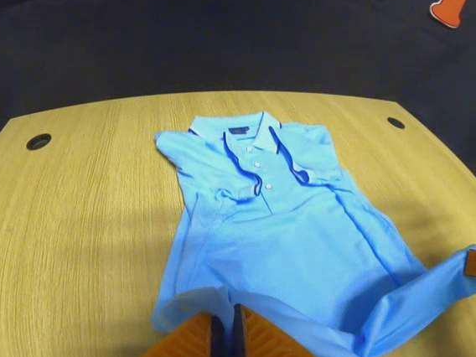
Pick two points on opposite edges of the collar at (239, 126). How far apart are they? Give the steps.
True span ≈ 14.9 cm
Opposite edges: (193, 119), (271, 132)
Span in the image = sqrt((271 - 193)^2 + (132 - 119)^2) = 79 px
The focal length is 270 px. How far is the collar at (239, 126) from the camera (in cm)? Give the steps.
Distance = focal length * true span / span in the image = 270 * 14.9 / 79 = 50.9 cm
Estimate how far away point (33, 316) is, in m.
0.23
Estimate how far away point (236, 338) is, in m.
0.11
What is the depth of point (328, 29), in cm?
42.4
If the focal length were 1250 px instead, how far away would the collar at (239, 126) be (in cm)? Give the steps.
Distance = focal length * true span / span in the image = 1250 * 14.9 / 79 = 235.8 cm
